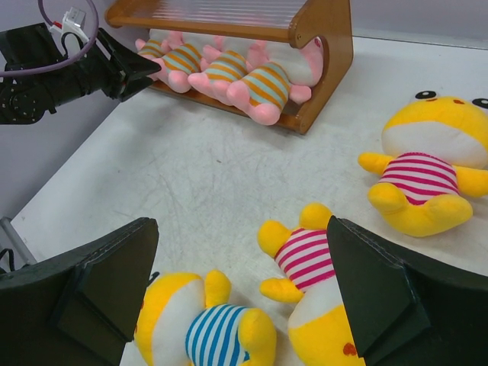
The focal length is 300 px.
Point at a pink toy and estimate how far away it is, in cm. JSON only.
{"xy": [285, 75], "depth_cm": 47.2}
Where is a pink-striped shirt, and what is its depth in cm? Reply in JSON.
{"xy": [424, 177], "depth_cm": 32.4}
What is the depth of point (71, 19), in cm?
50.7
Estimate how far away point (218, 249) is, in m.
0.447
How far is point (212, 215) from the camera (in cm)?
48.4
